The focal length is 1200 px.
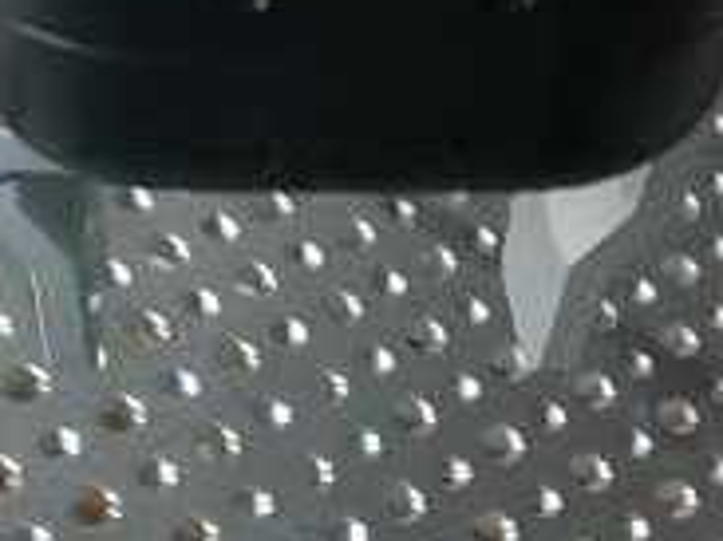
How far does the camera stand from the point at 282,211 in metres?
0.273

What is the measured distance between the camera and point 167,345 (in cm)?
24.8

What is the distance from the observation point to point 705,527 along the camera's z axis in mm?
269

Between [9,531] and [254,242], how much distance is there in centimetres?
8.4

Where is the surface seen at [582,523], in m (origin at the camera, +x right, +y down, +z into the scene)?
(0.046, 0.053, 0.259)

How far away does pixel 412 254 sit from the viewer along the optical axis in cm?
27.9

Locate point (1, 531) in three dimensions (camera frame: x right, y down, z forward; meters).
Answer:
(-0.067, 0.049, 0.218)

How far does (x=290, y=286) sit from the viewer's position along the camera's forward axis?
264 mm

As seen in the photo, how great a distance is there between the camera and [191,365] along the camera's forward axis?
0.811ft

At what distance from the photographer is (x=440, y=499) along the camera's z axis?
25.1 centimetres

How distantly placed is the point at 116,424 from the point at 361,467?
0.168 ft

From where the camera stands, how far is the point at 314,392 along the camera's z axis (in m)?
0.253

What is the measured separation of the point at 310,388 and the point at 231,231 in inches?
1.59

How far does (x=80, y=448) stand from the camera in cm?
23.1

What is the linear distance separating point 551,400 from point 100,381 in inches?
3.93

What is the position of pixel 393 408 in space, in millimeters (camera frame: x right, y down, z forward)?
(7, 29, 258)

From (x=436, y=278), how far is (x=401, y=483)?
0.168 ft
